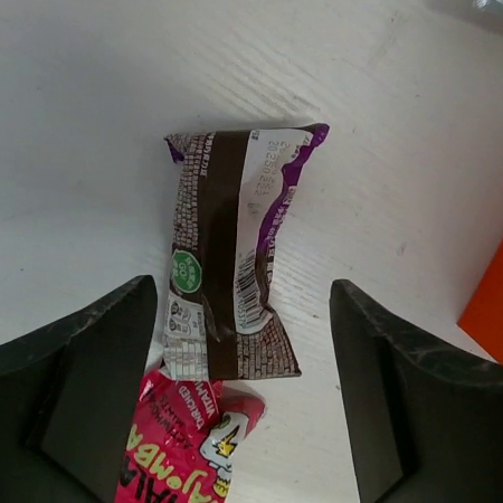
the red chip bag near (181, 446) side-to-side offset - left 0.028 m
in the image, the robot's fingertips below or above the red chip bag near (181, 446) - above
